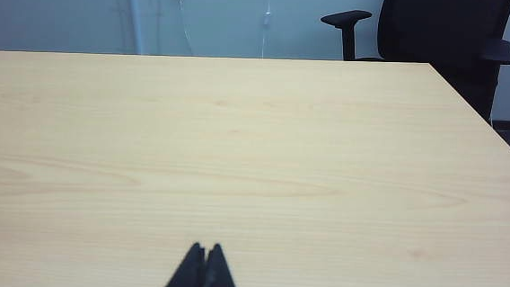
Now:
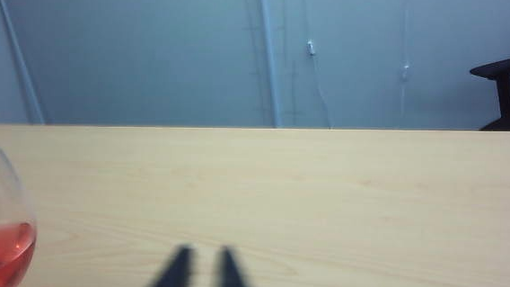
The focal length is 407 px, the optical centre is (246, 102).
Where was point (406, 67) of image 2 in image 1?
[268, 13]
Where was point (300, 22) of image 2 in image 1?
out of view
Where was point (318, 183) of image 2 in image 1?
[171, 104]
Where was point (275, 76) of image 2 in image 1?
[138, 15]
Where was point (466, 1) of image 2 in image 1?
out of view
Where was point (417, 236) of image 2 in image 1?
[260, 144]
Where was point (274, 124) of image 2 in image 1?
hidden
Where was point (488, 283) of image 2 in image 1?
[317, 178]
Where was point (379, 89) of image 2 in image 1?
[243, 34]
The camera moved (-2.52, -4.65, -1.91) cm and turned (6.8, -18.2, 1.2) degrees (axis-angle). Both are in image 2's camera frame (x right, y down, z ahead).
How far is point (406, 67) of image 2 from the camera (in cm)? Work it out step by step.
Same point in image 1: (268, 13)
Lens distortion: small
Corrected for the turn = (268, 13) rotated by (-6.8, 18.2, -1.2) degrees = (401, 57)
Shift in y = 57 − 67 = -10 px
Pixels from centre = 57 − 102 = -45 px
Depth = (focal length × move down − pixels from centre × move ahead) ÷ shift = (407 × (-4.65) − (-45) × (-1.91)) ÷ (-10) = (-1892.55 − 85.95) ÷ (-10) = -1978.5 ÷ (-10) = 197.8 cm
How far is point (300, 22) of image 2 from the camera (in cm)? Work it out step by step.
Same point in image 1: out of view, so can't triangulate
Depth by eye ≈ 208.9 cm
